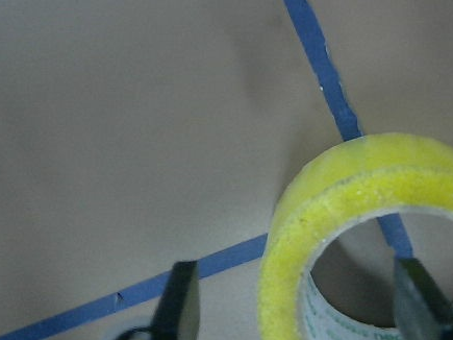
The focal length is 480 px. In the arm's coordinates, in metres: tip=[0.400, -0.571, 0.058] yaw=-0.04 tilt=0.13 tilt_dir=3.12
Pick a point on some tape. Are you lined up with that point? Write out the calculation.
Tape: pixel (369, 176)
Spot straight below the gripper: (297, 264)
Offset right in the picture ≈ 0.025 m
Offset up in the picture ≈ 0.033 m
Picture right, in the arm's axes = (cos(yaw), sin(yaw)) = (cos(-0.04), sin(-0.04)) = (0.999, -0.040)
Picture up, in the arm's axes = (-sin(yaw), cos(yaw)) = (0.040, 0.999)
Move = offset right * picture right + offset up * picture up = 0.025 * (0.999, -0.040) + 0.033 * (0.040, 0.999) = (0.026, 0.032) m
Target = tip + move = (0.400, -0.571) + (0.026, 0.032) = (0.426, -0.539) m
Distance to move = sqrt(0.026^2 + 0.032^2) = 0.041 m
Lined up (within 0.02 m)? 0.041 >= 0.02, so no
